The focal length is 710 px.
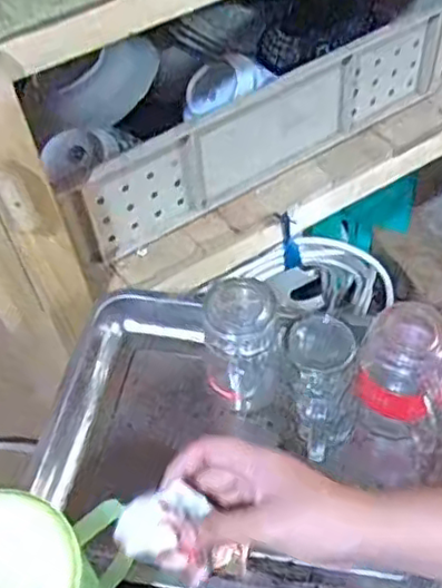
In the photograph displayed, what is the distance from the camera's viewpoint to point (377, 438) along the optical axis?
0.65 m

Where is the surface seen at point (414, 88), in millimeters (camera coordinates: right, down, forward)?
(260, -273, 964)

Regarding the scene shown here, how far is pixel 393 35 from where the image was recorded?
35.06 inches

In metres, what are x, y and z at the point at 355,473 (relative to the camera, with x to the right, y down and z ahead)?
(0.128, 0.171, 0.661)

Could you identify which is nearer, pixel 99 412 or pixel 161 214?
pixel 99 412

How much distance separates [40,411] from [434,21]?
69.6 cm

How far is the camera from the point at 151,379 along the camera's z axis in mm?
702

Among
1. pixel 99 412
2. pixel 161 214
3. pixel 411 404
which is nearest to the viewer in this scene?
pixel 411 404

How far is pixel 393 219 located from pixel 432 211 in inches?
4.09

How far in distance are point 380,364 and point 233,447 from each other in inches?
8.39

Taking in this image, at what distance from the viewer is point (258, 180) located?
899mm

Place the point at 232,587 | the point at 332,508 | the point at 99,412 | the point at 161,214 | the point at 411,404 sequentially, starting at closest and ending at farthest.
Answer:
1. the point at 332,508
2. the point at 232,587
3. the point at 411,404
4. the point at 99,412
5. the point at 161,214

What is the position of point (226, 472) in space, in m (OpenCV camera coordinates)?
(0.004, 0.118, 0.462)

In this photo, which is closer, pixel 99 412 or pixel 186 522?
pixel 186 522

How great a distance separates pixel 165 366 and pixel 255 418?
0.11 meters

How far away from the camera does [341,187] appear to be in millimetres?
943

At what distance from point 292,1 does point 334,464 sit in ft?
2.12

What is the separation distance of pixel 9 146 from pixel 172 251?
11.15 inches

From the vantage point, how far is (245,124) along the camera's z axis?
2.723ft

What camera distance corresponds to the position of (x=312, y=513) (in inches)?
16.21

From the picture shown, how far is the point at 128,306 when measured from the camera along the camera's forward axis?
72.6cm

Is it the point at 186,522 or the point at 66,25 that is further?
the point at 66,25

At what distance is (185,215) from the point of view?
0.88 metres
